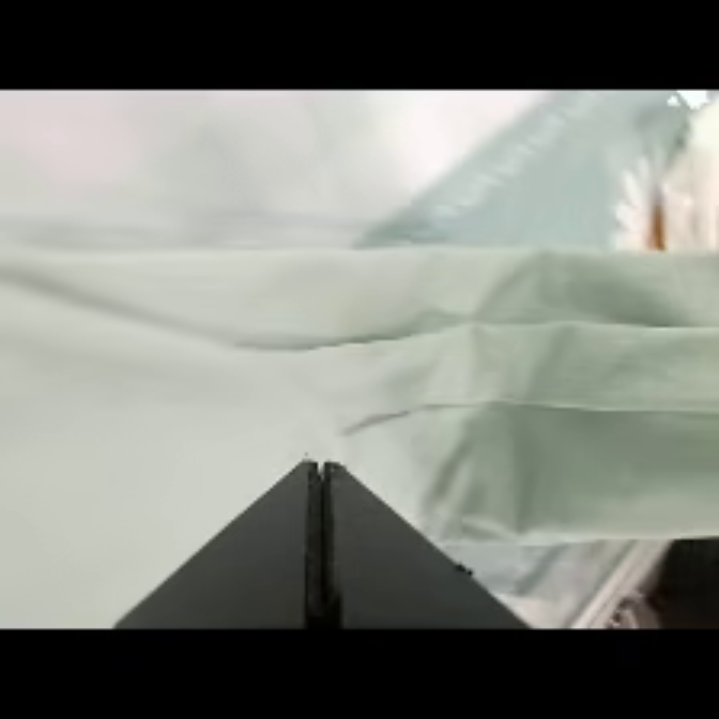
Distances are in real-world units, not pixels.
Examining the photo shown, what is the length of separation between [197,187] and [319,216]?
2.44 inches

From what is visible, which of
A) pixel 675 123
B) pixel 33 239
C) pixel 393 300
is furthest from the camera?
pixel 675 123

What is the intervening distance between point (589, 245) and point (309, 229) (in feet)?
0.706

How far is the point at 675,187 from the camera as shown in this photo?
20.78 inches

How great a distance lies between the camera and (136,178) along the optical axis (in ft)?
0.949

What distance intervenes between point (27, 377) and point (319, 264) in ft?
0.446

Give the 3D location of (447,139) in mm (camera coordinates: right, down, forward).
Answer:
(56, -116, 384)

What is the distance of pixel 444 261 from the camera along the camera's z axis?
0.401 m

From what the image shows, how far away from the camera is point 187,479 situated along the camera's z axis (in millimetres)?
334

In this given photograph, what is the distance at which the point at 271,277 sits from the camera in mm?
338

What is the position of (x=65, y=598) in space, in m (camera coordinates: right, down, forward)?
(-0.109, 0.092, 0.311)

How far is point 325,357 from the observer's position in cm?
36.7

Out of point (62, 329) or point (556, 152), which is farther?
point (556, 152)

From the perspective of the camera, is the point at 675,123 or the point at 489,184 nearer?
the point at 489,184

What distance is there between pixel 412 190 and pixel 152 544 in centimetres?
20.5

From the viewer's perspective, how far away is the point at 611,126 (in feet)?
1.530

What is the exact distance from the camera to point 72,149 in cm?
27.2

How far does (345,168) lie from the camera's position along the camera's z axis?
348 millimetres

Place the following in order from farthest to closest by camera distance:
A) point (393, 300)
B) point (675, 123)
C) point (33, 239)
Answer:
point (675, 123) > point (393, 300) > point (33, 239)

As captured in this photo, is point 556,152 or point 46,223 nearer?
point 46,223

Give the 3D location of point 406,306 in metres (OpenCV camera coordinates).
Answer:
(0.036, -0.033, 0.391)

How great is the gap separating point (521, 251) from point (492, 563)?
19.1cm

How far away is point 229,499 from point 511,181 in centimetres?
22.8
